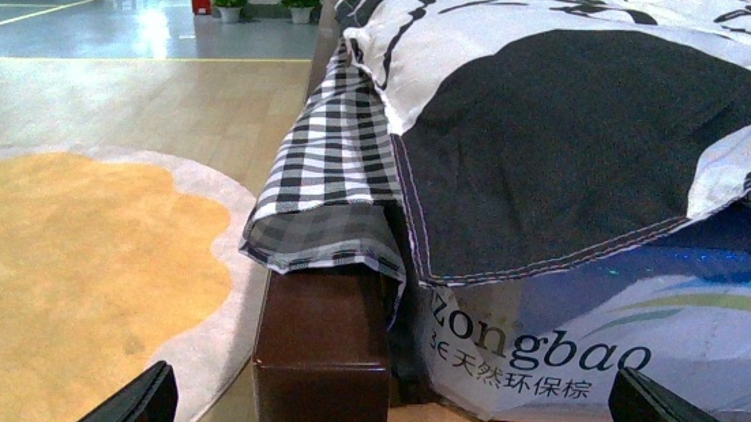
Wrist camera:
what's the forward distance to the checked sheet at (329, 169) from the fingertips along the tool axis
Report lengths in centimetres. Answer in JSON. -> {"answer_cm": 20}
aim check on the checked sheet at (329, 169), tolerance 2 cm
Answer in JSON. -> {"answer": false}
